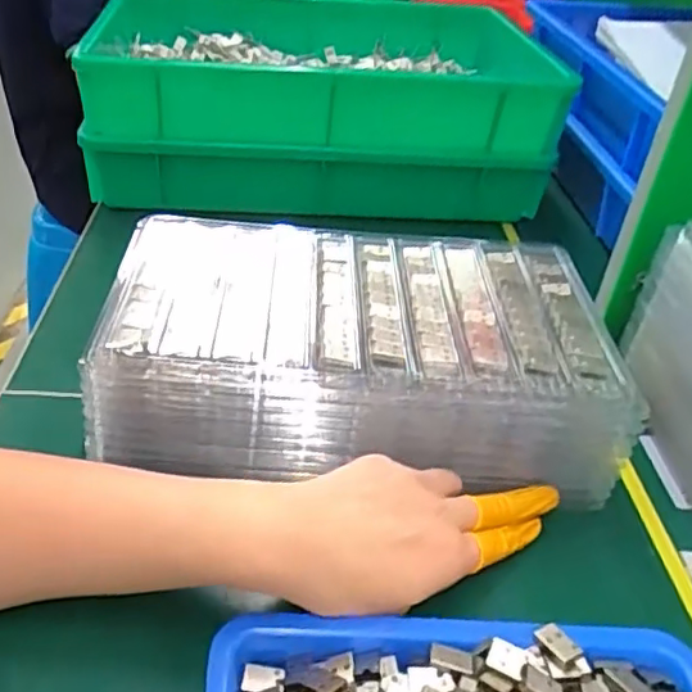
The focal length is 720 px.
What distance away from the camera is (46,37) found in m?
1.028

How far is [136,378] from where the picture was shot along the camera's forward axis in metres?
0.373

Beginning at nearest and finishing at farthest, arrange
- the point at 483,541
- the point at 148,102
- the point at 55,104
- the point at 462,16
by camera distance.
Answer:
the point at 483,541 < the point at 148,102 < the point at 462,16 < the point at 55,104

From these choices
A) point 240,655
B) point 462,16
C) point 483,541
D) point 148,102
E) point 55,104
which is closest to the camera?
point 240,655

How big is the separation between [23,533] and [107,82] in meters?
0.415

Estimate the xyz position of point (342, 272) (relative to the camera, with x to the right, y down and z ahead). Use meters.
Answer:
(-0.003, -0.047, 0.463)

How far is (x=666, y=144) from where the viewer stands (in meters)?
0.501

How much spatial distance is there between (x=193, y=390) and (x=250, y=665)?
5.42 inches

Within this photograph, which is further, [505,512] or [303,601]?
[505,512]

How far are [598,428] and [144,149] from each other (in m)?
0.447

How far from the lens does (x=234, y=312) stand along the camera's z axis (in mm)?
529

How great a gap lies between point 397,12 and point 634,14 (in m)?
0.259

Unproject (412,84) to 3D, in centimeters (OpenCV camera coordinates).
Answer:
(5.4, -21.6, 59.8)

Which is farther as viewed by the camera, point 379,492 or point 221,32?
point 221,32

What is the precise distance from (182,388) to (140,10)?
1.971ft

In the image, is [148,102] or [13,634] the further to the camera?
[148,102]

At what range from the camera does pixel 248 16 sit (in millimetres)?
810

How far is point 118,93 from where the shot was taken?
0.592 meters

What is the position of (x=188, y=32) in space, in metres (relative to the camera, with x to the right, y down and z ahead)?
(-0.179, -0.356, 0.803)

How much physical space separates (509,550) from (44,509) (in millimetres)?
231

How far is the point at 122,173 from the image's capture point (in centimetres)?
67.4

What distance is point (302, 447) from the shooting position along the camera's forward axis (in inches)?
15.93

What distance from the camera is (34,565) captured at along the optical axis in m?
0.315
